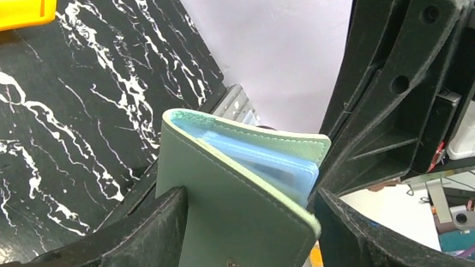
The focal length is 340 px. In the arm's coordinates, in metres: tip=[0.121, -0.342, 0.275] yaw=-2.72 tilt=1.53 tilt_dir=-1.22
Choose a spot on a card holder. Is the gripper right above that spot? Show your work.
Card holder: at (248, 178)
Spot straight below the gripper: left of the picture
Gap right in the picture ≈ -0.021 m, ignoring height (the point only appears right of the landing spot because of the viewpoint)
Gap up in the picture ≈ -0.006 m
Picture right, in the arm's axes = (cos(yaw), sin(yaw)) = (cos(-2.72), sin(-2.72)) = (-0.912, -0.409)
Picture up, in the arm's axes = (-sin(yaw), cos(yaw)) = (0.409, -0.912)
Move = gap right × picture right + gap up × picture up = -0.021 × (-0.912, -0.409) + (-0.006) × (0.409, -0.912) = (0.017, 0.014) m
Target = tip + move = (0.121, -0.342) + (0.017, 0.014) = (0.138, -0.328) m
Length of the move = √(0.017² + 0.014²) = 0.022 m
Lined up (within 0.02 m)? 0.022 ≥ 0.02, so no
